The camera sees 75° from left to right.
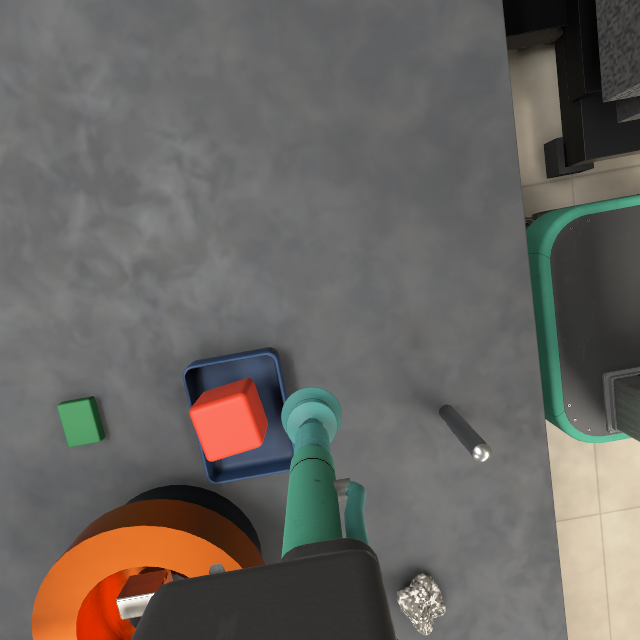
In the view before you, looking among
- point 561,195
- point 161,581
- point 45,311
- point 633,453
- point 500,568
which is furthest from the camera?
point 633,453

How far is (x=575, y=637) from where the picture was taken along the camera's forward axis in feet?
4.39

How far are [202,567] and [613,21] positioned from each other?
85.9 centimetres

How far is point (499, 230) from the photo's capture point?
15.72 inches

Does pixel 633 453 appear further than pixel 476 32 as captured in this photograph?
Yes

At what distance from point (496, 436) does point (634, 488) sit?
1.20 meters

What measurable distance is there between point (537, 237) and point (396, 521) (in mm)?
734

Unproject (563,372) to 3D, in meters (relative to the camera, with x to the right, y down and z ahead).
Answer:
(0.543, 0.117, 0.932)

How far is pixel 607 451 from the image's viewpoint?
124.4 centimetres

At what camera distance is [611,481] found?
1259 millimetres

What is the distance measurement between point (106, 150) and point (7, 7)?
140 millimetres

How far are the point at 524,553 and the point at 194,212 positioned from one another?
493mm

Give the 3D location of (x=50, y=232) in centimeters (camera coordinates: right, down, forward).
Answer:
(-25.2, -8.2, 39.1)

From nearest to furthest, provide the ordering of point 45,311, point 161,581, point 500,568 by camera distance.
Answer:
point 161,581 < point 45,311 < point 500,568

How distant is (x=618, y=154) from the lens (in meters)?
0.98

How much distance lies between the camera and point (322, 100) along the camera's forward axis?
0.38m

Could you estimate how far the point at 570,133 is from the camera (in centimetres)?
101.6

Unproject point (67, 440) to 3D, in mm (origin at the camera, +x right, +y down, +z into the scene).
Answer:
(-248, 118, 410)

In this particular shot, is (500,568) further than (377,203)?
Yes

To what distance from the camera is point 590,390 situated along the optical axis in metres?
0.94

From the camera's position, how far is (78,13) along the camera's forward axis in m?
0.36

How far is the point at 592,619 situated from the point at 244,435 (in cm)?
160.3

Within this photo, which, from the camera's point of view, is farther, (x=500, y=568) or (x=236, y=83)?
(x=500, y=568)
